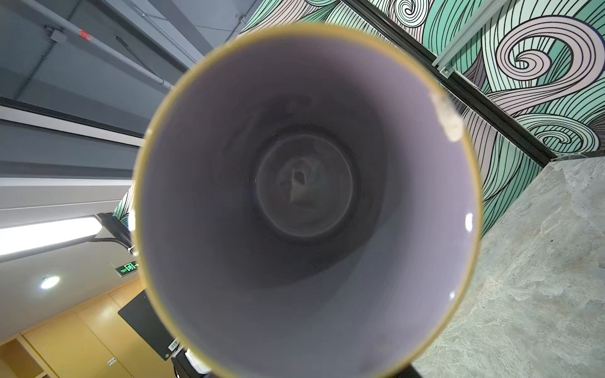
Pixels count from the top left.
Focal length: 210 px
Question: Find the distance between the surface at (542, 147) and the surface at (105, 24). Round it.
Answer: About 305 centimetres apart.

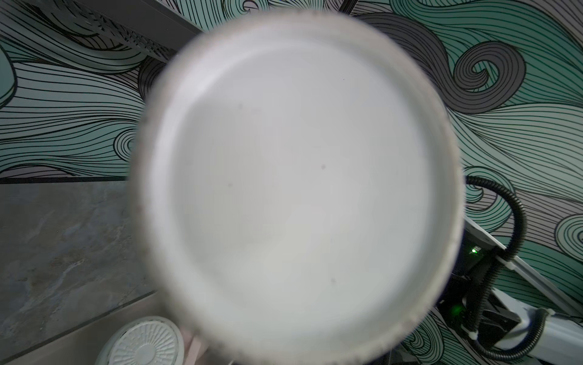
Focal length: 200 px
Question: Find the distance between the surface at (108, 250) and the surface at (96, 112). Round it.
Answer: About 28 centimetres apart.

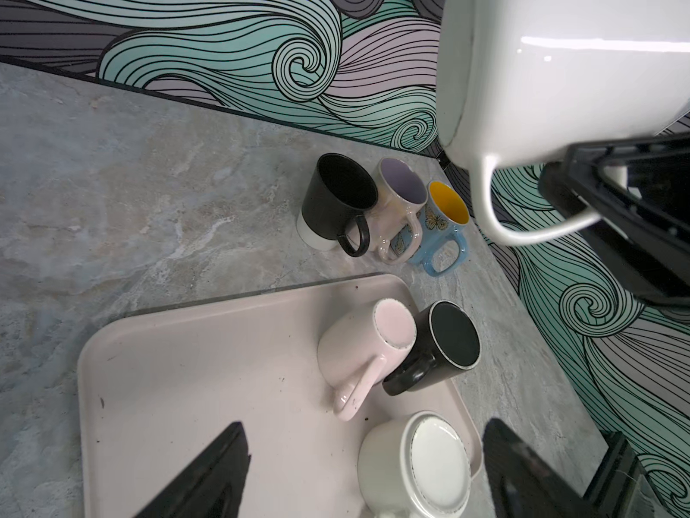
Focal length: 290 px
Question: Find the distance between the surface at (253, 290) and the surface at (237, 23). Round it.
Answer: About 37 centimetres apart.

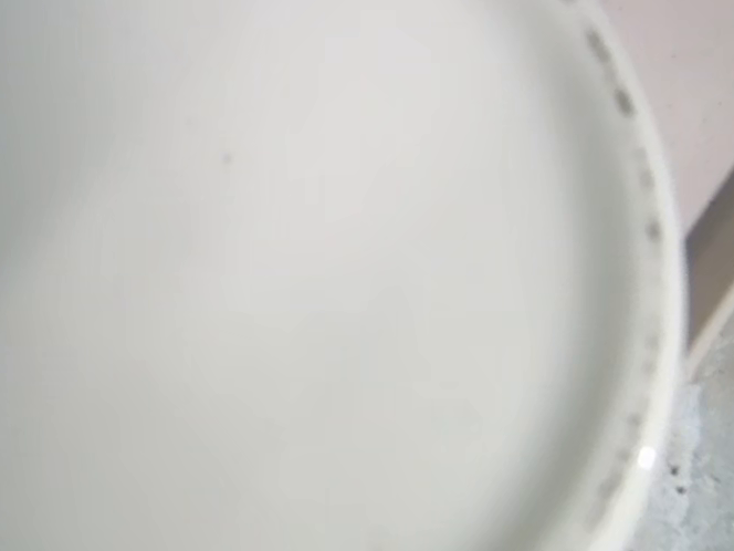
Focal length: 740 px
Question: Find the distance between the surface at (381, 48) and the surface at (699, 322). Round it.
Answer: About 11 centimetres apart.

